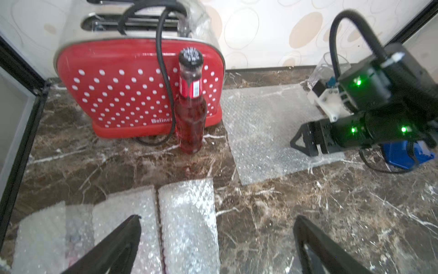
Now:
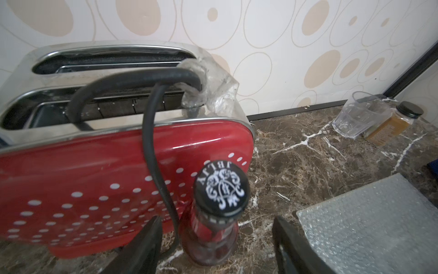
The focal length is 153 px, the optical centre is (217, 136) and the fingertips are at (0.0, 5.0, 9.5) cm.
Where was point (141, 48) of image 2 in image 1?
out of view
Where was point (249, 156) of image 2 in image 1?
[220, 75]
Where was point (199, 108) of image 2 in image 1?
[188, 34]
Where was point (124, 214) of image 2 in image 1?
[142, 100]
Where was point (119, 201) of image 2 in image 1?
[141, 86]
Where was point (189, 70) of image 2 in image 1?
[180, 3]
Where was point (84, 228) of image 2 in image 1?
[119, 107]
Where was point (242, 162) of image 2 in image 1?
[215, 77]
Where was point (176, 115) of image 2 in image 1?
[173, 35]
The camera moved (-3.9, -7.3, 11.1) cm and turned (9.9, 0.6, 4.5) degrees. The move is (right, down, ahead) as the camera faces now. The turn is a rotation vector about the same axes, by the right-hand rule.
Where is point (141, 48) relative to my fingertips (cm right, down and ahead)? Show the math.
Same point in image 1: out of view, so can't triangulate
Estimated depth ≈ 18.2 cm
Right of the camera ≈ -9.0 cm
Down from the camera ≈ -9.8 cm
From the fingertips = (right, down, depth) − fingertips = (-9.0, -9.8, 18.2) − (0.0, 5.0, 9.5) = (-9.0, -14.8, 8.7) cm
Would closing now pinch that exact spot? no
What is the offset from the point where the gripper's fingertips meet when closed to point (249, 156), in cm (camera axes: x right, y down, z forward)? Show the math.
Same point in image 1: (220, 75)
Lens distortion: small, but non-square pixels can throw off triangulation
Estimated depth ≈ 16.8 cm
Right of the camera ≈ 3.6 cm
Down from the camera ≈ 2.0 cm
From the fingertips = (right, down, depth) − fingertips = (3.6, 2.0, 16.8) − (0.0, 5.0, 9.5) = (3.6, -3.0, 7.3) cm
Would closing now pinch that exact spot? no
